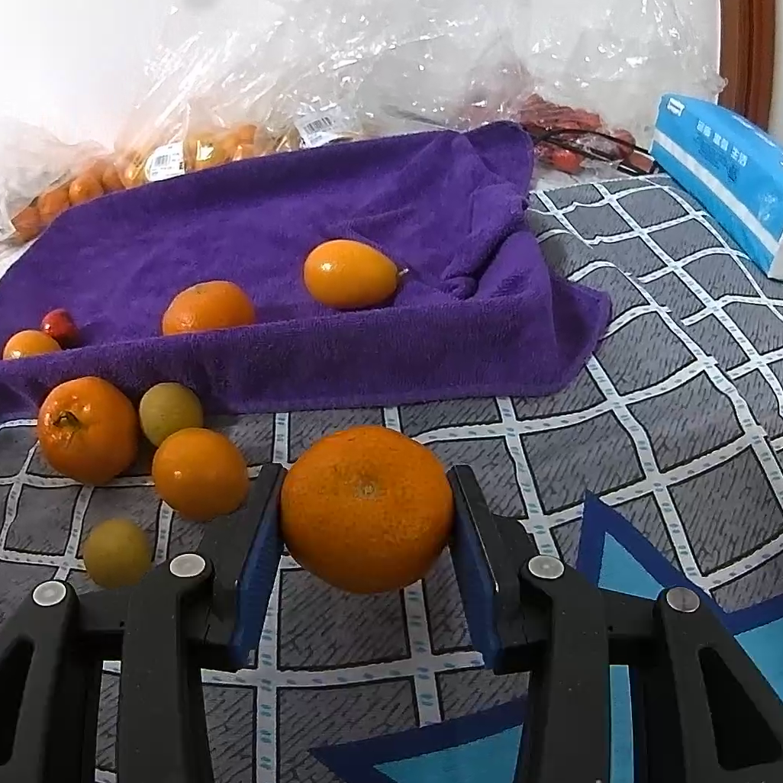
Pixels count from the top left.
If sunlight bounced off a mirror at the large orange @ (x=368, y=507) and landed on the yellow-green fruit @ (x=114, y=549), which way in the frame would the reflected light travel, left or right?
left
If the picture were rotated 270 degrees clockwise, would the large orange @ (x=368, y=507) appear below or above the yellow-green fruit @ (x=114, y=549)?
above
